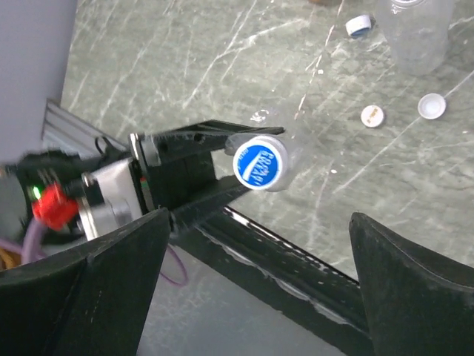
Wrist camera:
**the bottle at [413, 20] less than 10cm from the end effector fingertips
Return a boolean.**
false

